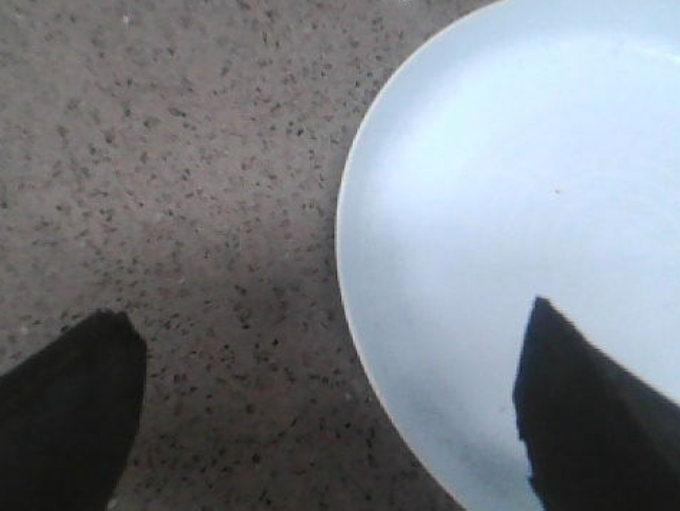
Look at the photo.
more distant: the surface at (213, 371) or the surface at (421, 20): the surface at (421, 20)
more distant: the surface at (172, 428) or the surface at (360, 94): the surface at (360, 94)
the surface at (421, 20) → the surface at (586, 52) length: 2.3 in
distance from camera to the surface at (214, 165): 9.0 in
the surface at (586, 52) observed depth: 9.6 in
the surface at (590, 48) depth (from camera): 9.6 in
